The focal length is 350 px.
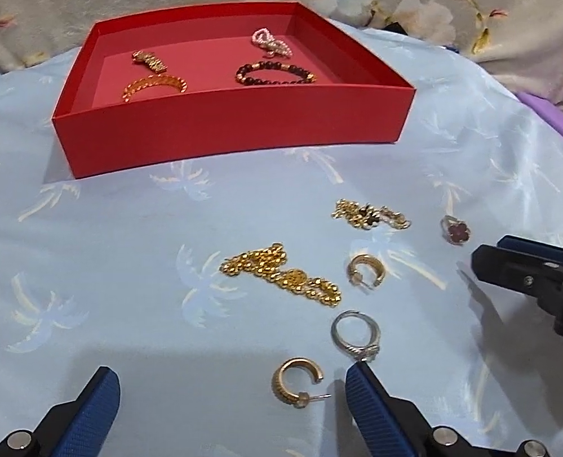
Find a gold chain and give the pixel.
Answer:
[279,276]

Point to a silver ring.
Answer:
(357, 336)

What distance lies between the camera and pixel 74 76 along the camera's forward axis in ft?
0.697

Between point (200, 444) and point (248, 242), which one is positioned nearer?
point (200, 444)

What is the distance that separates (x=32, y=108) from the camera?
0.859ft

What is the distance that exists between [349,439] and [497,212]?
0.646 feet

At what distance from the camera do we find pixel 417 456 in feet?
0.208

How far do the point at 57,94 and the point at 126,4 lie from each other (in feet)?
0.696

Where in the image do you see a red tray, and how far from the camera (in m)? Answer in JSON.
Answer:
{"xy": [230, 133], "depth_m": 0.212}

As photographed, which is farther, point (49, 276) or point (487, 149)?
point (487, 149)

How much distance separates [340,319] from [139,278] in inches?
3.55

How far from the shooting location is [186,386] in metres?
0.112

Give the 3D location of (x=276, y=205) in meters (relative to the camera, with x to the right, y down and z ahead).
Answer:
(-0.003, -0.013, 0.191)

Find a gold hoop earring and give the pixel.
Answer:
(298, 381)

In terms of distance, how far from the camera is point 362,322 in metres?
0.142

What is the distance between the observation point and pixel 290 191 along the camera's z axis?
0.659ft

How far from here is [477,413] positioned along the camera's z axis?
0.115 metres

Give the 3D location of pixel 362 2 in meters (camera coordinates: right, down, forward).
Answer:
(0.140, -0.358, 0.454)

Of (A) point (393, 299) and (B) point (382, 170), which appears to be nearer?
(A) point (393, 299)

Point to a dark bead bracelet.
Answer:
[275,72]

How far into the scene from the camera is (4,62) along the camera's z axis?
36.3 cm

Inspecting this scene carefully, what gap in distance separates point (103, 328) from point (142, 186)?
0.315 ft
